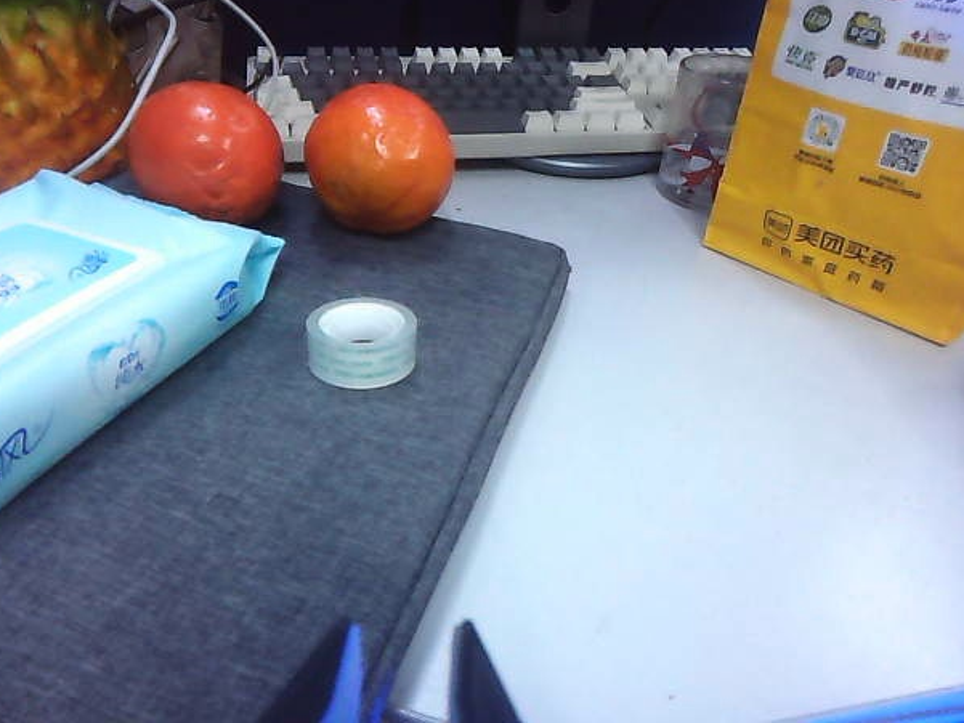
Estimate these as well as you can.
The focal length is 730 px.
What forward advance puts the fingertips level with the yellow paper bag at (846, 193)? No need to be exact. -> Looks like 32 cm.
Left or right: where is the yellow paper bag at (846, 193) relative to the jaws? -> Right, judging by the image.
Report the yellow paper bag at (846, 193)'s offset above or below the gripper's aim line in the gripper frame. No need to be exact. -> The gripper should go 4 cm down.
